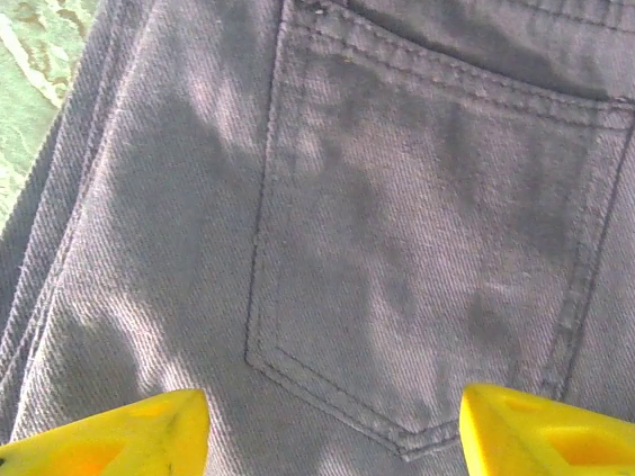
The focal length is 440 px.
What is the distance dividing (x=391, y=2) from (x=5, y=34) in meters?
0.123

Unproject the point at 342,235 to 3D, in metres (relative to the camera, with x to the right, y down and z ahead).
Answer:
(0.008, -0.001, 0.140)

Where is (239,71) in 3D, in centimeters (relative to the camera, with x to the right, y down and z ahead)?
(-2.2, -4.6, 12.3)

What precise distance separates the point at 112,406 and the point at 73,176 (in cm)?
6.9

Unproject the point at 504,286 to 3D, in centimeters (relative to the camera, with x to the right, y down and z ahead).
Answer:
(6.6, 1.7, 15.5)

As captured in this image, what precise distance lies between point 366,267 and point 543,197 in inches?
2.70

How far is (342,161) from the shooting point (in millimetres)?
137

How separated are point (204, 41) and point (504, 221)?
111mm

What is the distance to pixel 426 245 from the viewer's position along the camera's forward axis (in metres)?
0.148

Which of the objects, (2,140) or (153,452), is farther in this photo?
(2,140)

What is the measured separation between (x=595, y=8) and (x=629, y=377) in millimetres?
133

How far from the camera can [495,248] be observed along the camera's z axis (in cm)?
15.1

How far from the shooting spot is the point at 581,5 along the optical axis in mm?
143

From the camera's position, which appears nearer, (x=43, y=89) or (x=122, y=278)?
(x=122, y=278)

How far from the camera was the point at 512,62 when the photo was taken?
0.144 m

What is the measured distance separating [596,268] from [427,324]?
0.226 feet

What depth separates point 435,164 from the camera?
0.470 ft

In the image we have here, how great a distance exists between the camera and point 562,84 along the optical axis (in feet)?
0.492

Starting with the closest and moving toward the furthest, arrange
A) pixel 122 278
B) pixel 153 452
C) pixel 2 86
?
pixel 153 452, pixel 122 278, pixel 2 86

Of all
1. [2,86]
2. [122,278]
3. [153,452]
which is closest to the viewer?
[153,452]

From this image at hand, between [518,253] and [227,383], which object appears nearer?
[227,383]

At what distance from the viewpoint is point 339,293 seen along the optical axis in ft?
0.469

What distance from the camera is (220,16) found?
119 mm
